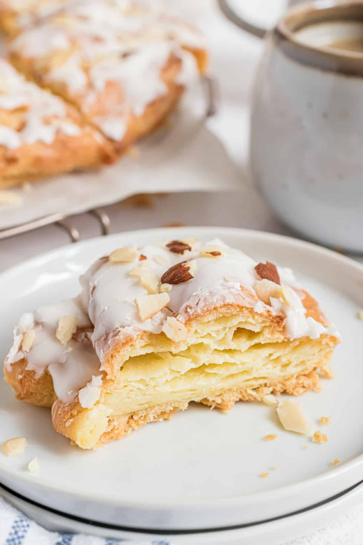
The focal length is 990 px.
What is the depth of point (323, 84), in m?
0.42
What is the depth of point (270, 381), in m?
0.36
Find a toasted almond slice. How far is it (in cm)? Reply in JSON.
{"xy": [292, 417], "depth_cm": 33.9}
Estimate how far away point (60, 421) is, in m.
0.32
